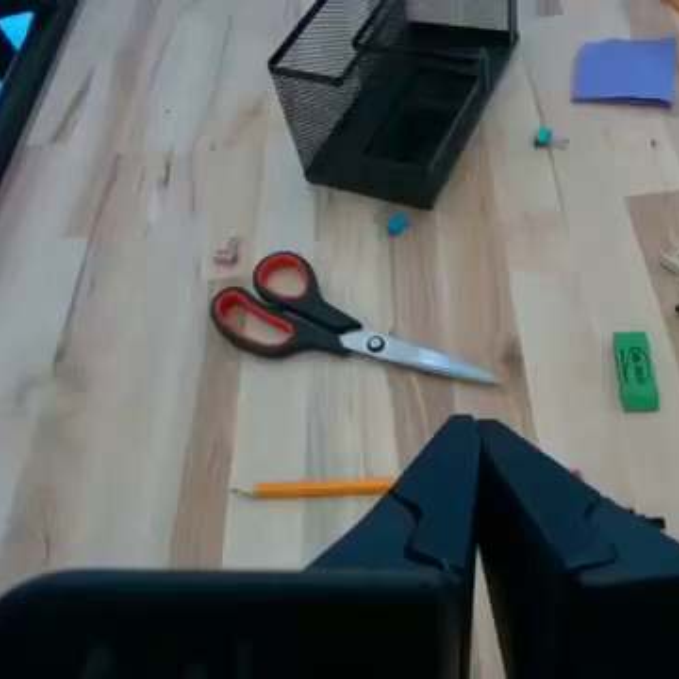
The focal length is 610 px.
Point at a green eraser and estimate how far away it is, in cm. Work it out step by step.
Location: (630, 342)
Edge pixels: (629, 332), (641, 409)
Span in the image = sqrt((641 - 629)^2 + (409 - 332)^2) = 78 px
Real span: about 4.7 cm
Depth = focal length * real span / span in the image = 610 * 4.7 / 78 = 36.8 cm
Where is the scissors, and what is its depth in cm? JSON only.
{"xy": [319, 329], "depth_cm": 38.8}
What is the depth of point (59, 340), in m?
0.411
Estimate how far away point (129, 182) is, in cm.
48.7
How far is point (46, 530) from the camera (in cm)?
34.3
